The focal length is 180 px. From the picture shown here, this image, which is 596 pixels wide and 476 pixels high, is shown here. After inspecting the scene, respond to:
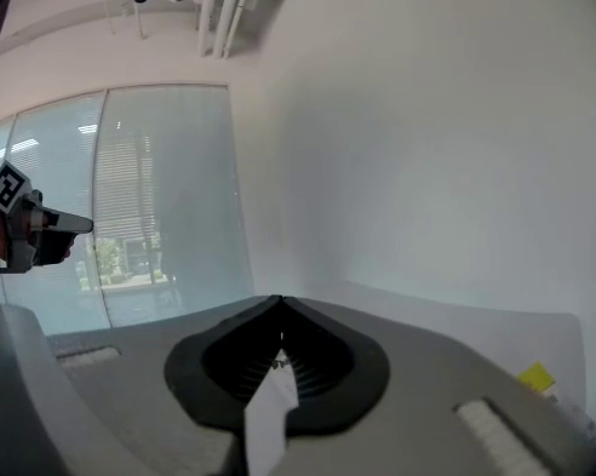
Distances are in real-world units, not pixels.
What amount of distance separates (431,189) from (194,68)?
182.4 centimetres

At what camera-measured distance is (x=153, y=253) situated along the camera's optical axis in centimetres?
98.6

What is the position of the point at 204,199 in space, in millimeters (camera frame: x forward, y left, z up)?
(1127, 637, 254)

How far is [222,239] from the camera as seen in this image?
3.939ft

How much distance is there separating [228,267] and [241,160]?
77.5cm

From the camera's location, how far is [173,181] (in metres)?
1.022

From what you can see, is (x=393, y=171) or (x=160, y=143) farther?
(x=160, y=143)

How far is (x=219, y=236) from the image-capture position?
1.191 metres

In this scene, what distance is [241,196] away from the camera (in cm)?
122.7

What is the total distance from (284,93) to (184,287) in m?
1.430

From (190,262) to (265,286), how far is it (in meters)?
0.551

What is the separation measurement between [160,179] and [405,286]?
141.6 cm

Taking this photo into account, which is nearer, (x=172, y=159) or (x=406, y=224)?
(x=406, y=224)

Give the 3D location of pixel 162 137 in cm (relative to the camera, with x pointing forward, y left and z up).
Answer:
(95.4, 93.6, 68.1)

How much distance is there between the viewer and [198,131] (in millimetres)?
1067

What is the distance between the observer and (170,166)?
1001 millimetres

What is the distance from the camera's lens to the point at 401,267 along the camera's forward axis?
0.531 metres

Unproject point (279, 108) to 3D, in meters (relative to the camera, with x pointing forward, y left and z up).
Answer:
(1.027, 0.110, 0.855)

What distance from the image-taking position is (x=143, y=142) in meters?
0.892

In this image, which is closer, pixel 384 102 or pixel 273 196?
pixel 384 102

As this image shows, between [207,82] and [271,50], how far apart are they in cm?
58.3
